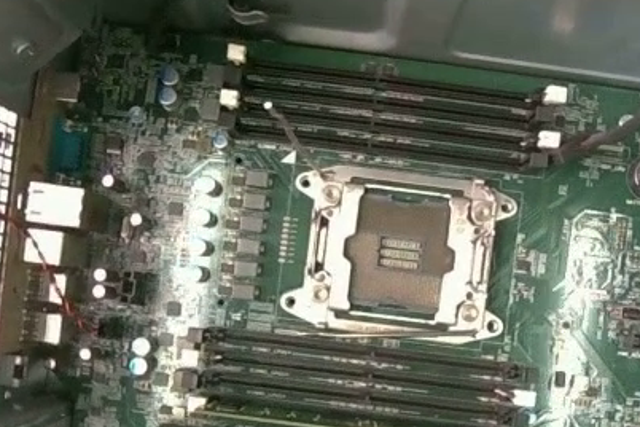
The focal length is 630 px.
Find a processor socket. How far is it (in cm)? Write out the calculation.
Position in the image: (398, 262)
Endpoints: (309, 244), (489, 263)
Size in pixels = sqrt((489 - 309)**2 + (263 - 244)**2) = 181 px
Actual size ~ 8.3 cm
Depth = focal length * actual size / size in pixels = 630 * 8.3 / 181 = 28.9 cm
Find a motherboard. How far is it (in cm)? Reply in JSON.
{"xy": [352, 270], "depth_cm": 28.9}
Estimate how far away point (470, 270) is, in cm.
28.8
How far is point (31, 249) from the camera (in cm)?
26.3
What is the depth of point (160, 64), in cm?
29.2
